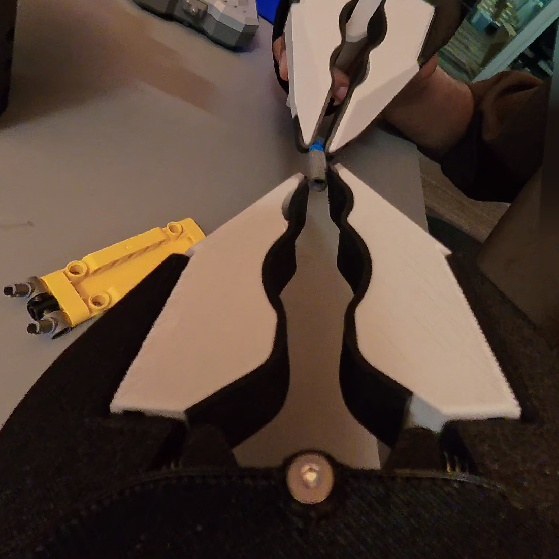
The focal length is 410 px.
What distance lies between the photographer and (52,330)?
0.162m

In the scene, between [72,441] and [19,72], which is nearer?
[72,441]

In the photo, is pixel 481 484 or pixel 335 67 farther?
pixel 335 67

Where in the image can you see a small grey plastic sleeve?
(316, 168)

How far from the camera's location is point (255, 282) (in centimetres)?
9.0

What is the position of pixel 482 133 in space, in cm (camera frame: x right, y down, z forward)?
(20.0, -14.4, 36.9)

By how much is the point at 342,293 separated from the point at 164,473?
0.203 meters

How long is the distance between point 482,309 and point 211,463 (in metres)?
0.056

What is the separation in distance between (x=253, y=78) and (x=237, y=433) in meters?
0.315

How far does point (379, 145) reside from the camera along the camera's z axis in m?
0.377

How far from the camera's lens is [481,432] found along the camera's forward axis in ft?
0.206

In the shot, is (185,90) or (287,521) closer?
(287,521)

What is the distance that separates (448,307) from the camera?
8.1cm

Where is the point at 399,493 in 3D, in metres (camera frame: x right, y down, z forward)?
(0.015, 0.026, 0.054)

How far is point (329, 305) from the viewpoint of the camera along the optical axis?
0.800ft

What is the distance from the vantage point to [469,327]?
0.077 meters

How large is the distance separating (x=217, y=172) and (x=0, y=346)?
0.141 meters

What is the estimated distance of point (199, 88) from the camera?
0.283 m
